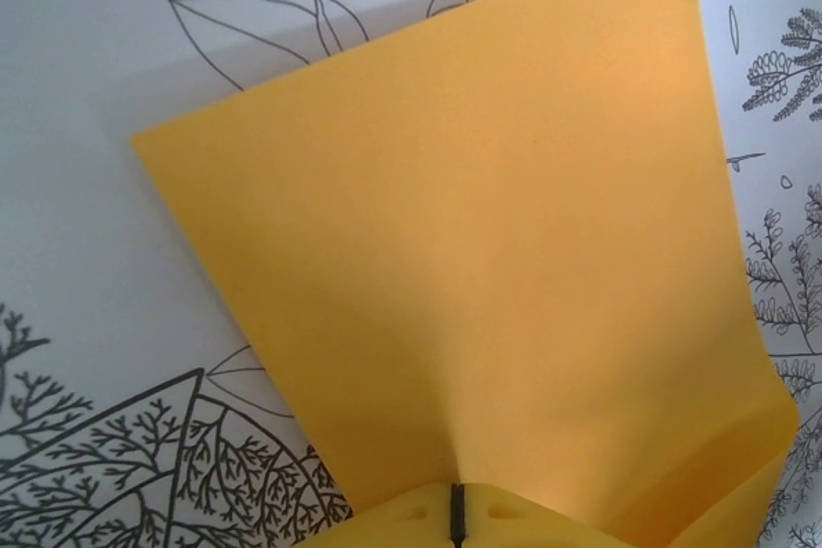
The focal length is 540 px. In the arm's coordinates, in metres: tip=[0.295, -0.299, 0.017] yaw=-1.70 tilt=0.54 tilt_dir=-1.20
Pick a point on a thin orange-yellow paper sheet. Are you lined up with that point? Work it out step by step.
Thin orange-yellow paper sheet: pixel (462, 228)
Where the gripper would land: (452, 504)
Offset right in the image ≈ 0.002 m
Offset up in the image ≈ 0.049 m
Image right, in the arm's axes = (cos(yaw), sin(yaw)) = (cos(-1.70), sin(-1.70)) = (-0.129, -0.992)
Image up, in the arm's axes = (-sin(yaw), cos(yaw)) = (0.992, -0.129)
Move = offset right × image right + offset up × image up = 0.002 × (-0.129, -0.992) + 0.049 × (0.992, -0.129) = (0.048, -0.008) m
New position = tip + move = (0.295, -0.299) + (0.048, -0.008) = (0.343, -0.307) m
Distance to move = √(0.048² + (-0.008)²) = 0.049 m
Lined up (within 0.02 m)? 0.049 ≥ 0.02, so no
